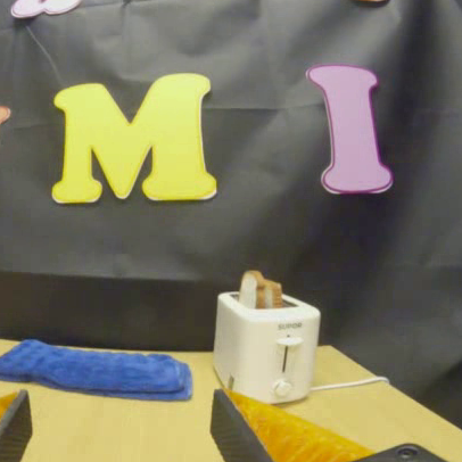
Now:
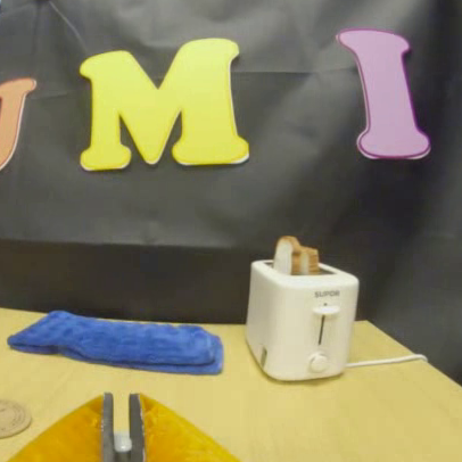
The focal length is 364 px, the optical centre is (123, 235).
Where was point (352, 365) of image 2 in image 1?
[315, 389]
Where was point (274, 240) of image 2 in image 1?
[240, 274]
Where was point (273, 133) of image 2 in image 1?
[240, 170]
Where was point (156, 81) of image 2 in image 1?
[128, 115]
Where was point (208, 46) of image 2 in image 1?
[181, 81]
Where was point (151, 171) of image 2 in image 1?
[122, 205]
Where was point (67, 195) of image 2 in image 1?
[38, 226]
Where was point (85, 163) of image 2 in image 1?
[57, 195]
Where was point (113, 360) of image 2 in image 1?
[86, 388]
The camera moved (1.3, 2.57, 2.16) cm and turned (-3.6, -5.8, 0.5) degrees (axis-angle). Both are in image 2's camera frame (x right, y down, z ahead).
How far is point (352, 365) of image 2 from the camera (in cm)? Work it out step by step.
Match in image 1: (315, 389)
Lens distortion: too large to triangulate
Depth ≈ 42.9 cm
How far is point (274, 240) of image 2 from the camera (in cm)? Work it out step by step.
Match in image 1: (240, 274)
Lens distortion: too large to triangulate
Depth ≈ 62.3 cm
